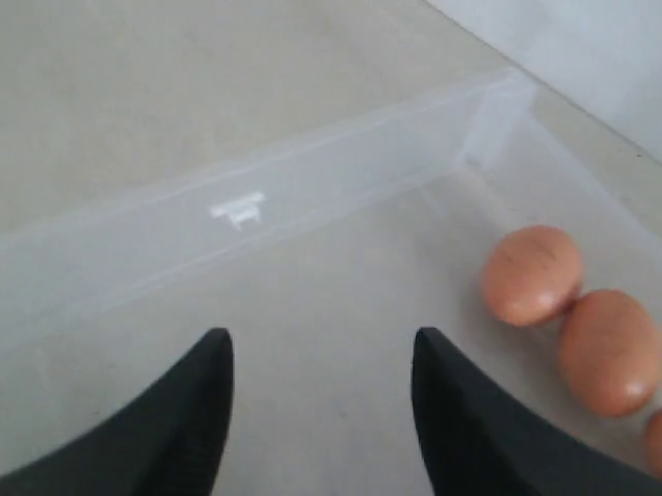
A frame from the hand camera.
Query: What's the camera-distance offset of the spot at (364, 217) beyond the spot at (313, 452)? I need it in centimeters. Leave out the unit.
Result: 7.8
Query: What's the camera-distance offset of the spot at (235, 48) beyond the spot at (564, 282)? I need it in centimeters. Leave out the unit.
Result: 15.6
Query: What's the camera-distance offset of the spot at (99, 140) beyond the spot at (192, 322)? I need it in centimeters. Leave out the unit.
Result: 6.5
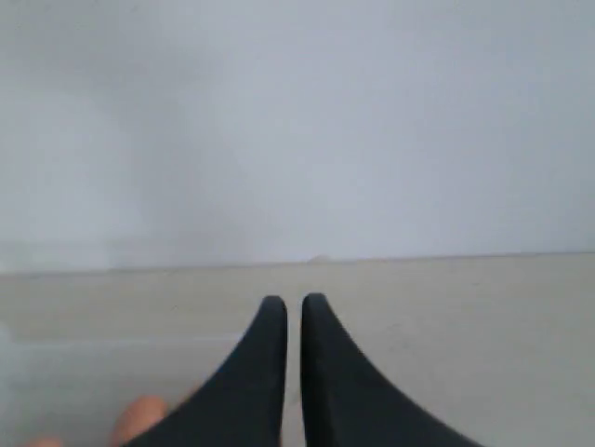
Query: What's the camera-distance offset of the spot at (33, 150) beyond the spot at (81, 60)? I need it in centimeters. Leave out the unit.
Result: 5.8
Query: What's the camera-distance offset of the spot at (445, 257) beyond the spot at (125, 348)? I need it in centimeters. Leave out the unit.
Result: 9.2
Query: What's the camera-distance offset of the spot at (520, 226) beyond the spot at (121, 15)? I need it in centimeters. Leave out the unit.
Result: 10.5
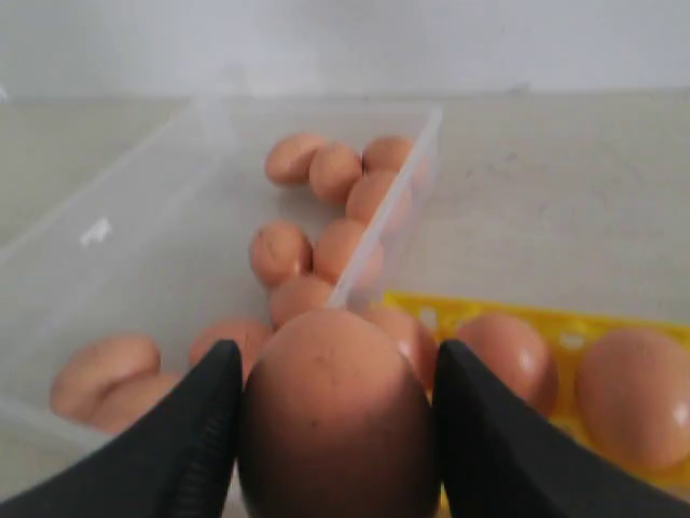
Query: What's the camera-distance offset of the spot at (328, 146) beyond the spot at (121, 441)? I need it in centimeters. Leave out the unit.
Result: 34.0
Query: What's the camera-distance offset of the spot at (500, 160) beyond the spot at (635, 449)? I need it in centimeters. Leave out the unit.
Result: 26.5
